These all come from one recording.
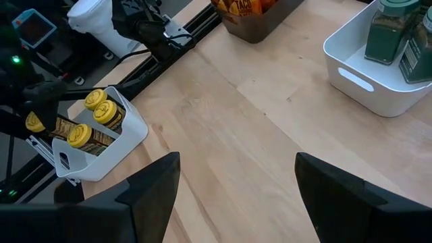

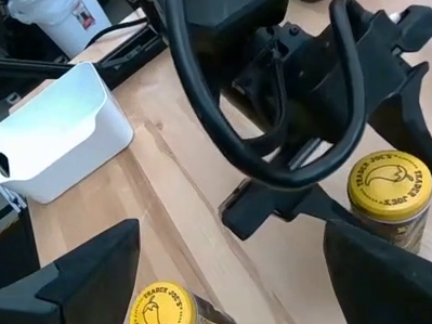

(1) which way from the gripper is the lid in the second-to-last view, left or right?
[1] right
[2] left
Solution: 2
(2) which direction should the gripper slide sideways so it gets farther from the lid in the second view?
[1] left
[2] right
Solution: 1
